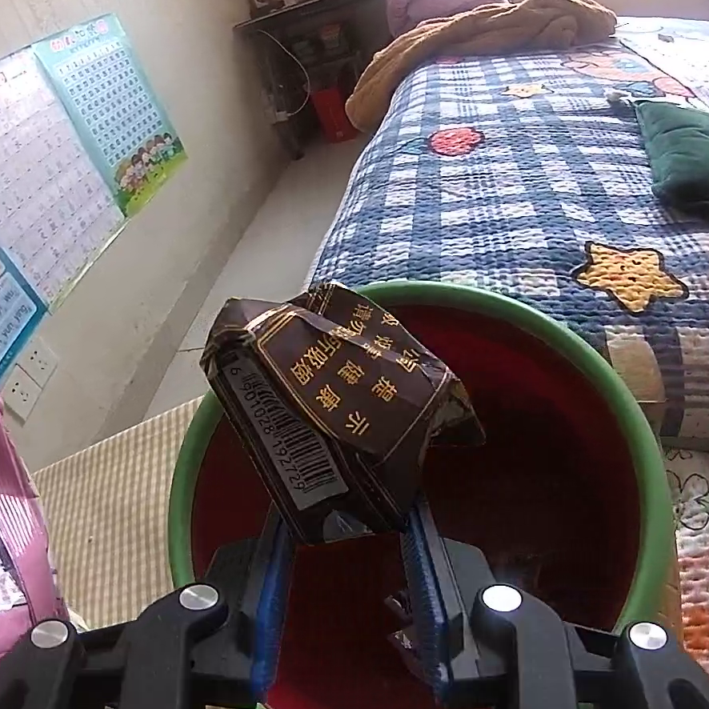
Operator: relative to the camera, is the brown wrapper at (334, 400) farther or closer than the green pillow at (702, 162)?
Robot: closer
Operator: Which direction, right or left, would a robot push the brown wrapper at (334, 400) to get it to the green pillow at (702, 162)?
Robot: right
Operator: Looking at the picture, is the brown wrapper at (334, 400) down or up from the green pillow at (702, 162)? Just say which.
Robot: down
Operator: Would the gripper, opening to 3 inches, be wide enough for the brown wrapper at (334, 400)? Reply YES or NO.
Robot: YES
